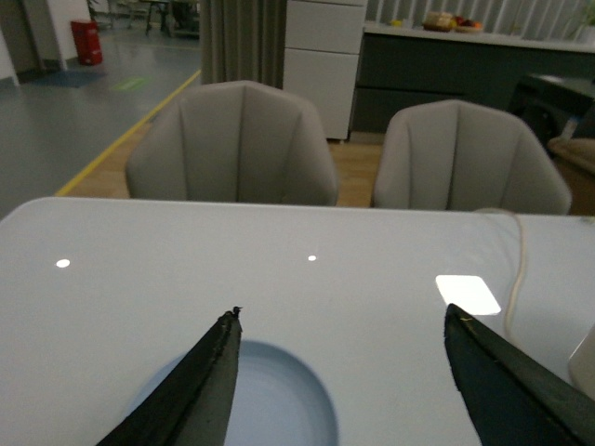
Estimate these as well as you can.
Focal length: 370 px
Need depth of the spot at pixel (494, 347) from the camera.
7.9 centimeters

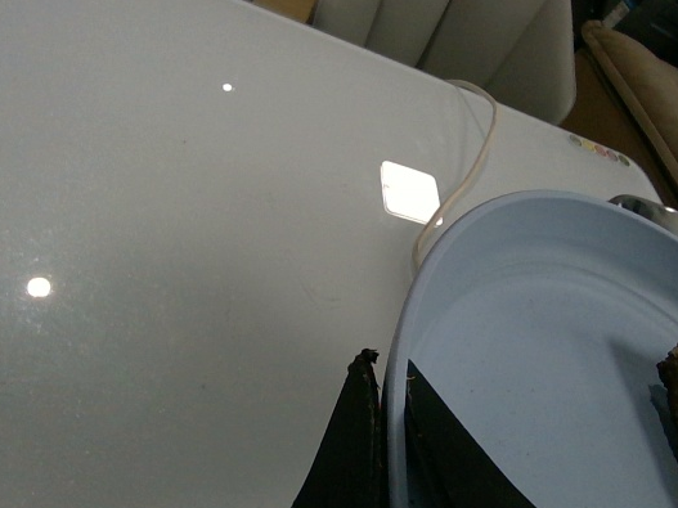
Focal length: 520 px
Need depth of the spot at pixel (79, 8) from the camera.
48.5 centimeters

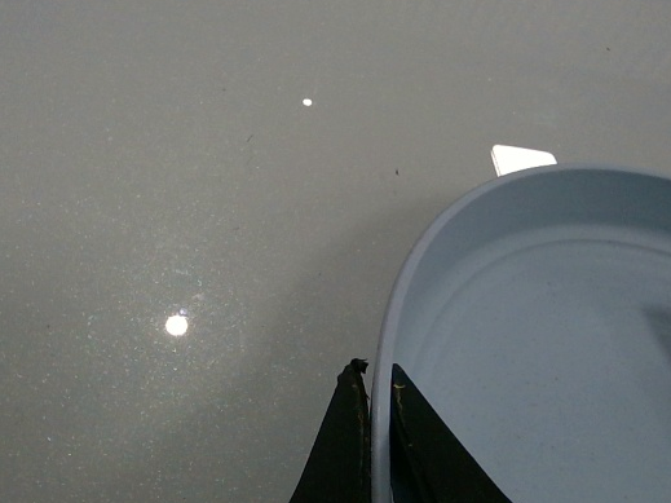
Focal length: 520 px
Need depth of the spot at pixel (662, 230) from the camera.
16.2 centimeters

